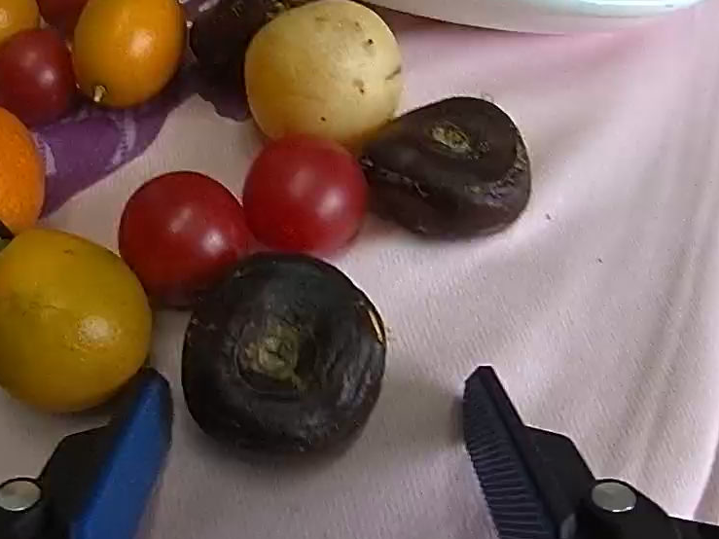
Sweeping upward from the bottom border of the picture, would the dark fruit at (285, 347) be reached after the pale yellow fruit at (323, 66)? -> no
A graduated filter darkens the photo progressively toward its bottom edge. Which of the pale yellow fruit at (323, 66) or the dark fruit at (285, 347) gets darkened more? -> the dark fruit
